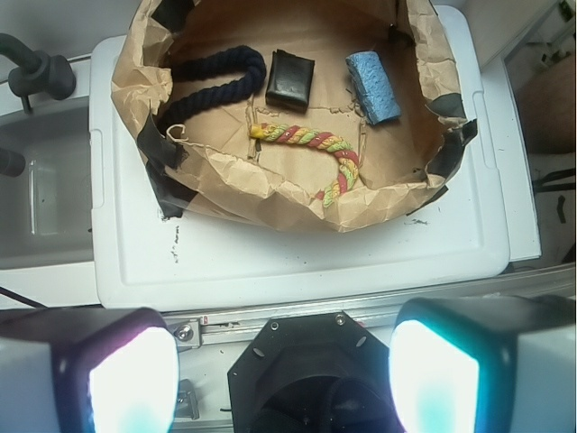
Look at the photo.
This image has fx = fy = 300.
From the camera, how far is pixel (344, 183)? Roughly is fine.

It's 11 in away.

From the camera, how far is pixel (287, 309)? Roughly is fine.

It's 12 in away.

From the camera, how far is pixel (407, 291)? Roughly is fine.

It's 12 in away.

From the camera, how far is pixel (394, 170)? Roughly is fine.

It's 11 in away.

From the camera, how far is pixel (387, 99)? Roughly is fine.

It's 11 in away.

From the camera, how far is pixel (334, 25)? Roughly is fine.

It's 12 in away.

